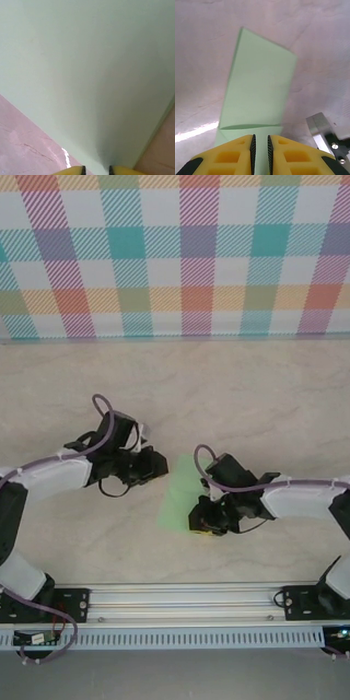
How far from the camera would you say the sheet near (96, 56) is? Give it in inches.
About 3.0 inches.
Is the point at (101, 45) in front of the point at (71, 117), as seen from the camera? (Y/N)
Y.
The point at (42, 15): less than 7.1 inches from camera? (Y/N)
Y.
